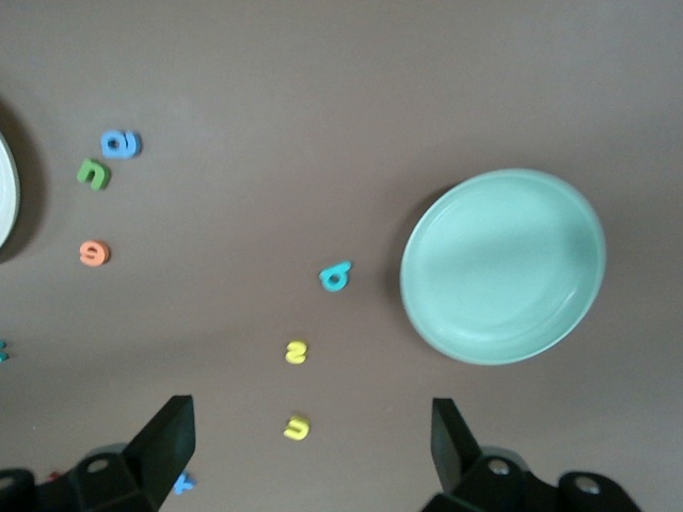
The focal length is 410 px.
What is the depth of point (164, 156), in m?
0.397
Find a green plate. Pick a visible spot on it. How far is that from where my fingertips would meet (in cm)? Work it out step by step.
Where the fingertips would meet: at (316, 408), depth ≈ 16.4 cm
Green plate: at (504, 261), depth ≈ 42.2 cm
Ahead = object depth − fingertip depth = 42.2 − 16.4 = 25.8 cm
Right of the fingertips ≈ 17.5 cm
Down from the fingertips ≈ -5.5 cm
Distance = √(ahead² + right² + down²) = √(25.8² + 17.5² + (-5.5)²) = 31.7 cm
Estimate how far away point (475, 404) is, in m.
0.471
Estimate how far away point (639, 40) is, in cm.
36.9
